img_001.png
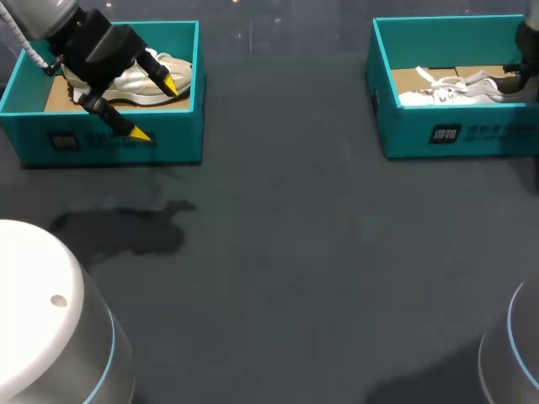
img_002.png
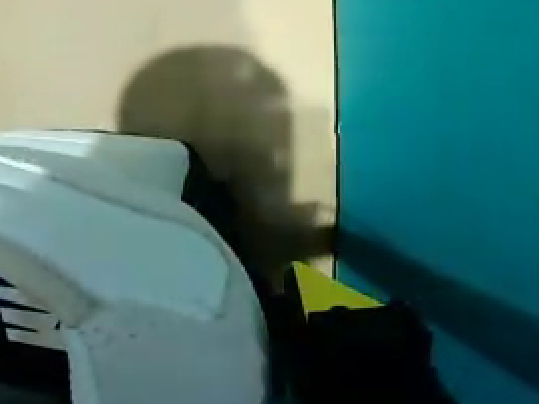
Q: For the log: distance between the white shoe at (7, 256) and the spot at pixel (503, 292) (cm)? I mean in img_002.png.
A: About 10.6 centimetres.
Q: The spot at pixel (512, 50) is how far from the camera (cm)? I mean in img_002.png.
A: About 8.2 centimetres.
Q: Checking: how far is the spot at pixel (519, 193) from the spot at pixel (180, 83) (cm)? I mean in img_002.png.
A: About 13.2 centimetres.
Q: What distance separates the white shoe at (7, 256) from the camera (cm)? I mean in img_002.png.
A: About 5.7 centimetres.
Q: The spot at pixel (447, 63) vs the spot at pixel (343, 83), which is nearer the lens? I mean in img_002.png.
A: The spot at pixel (447, 63).
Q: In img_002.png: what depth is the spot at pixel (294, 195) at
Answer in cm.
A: About 18.7 centimetres.
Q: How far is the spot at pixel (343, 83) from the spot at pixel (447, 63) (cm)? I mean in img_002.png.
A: About 7.1 centimetres.
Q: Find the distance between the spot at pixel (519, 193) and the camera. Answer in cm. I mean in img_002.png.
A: About 8.7 centimetres.
